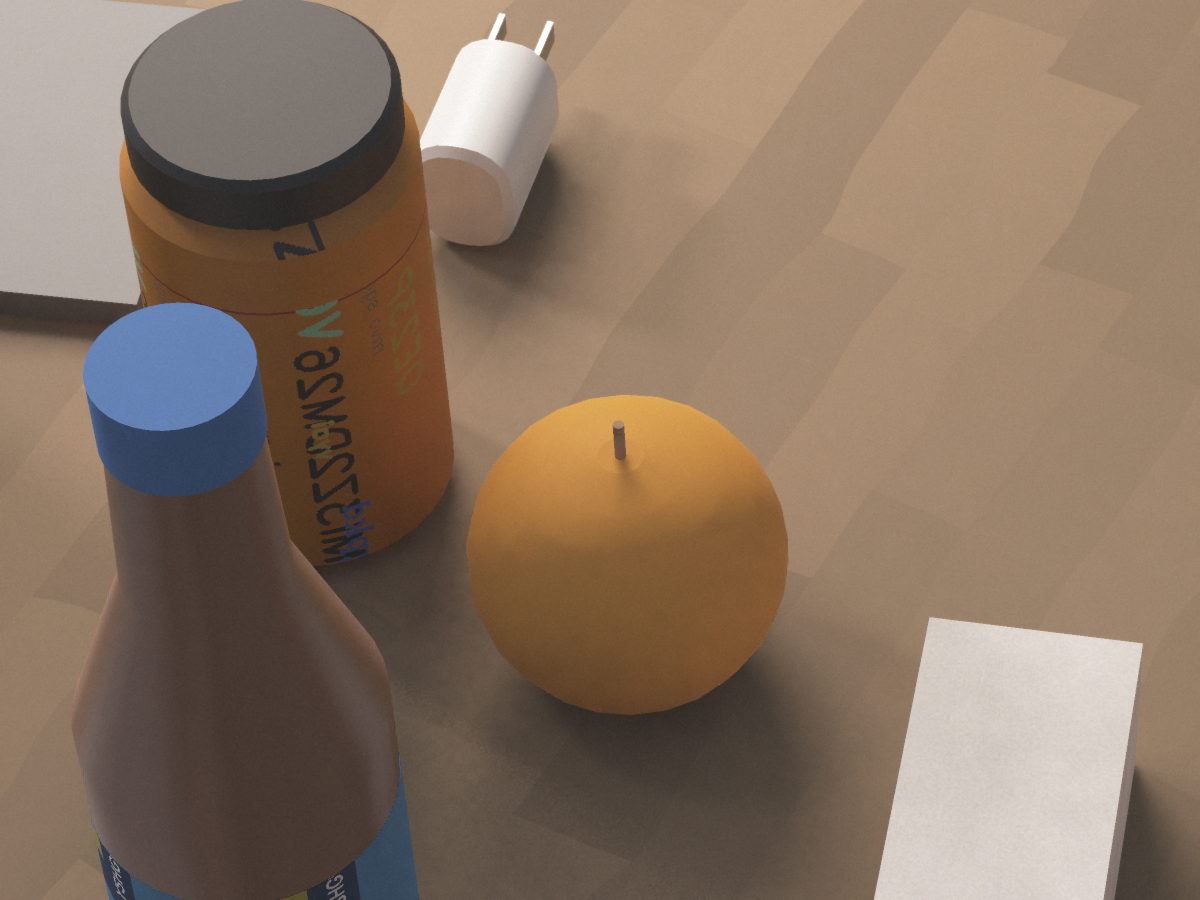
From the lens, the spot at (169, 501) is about 30.0 inches away.
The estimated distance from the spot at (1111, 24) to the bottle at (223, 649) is 16.9 inches.
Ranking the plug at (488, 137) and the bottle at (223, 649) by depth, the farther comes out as the plug.
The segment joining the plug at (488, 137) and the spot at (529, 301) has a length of 1.6 inches.
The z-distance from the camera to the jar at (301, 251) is 37.3 inches.
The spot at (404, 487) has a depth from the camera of 40.0 inches.
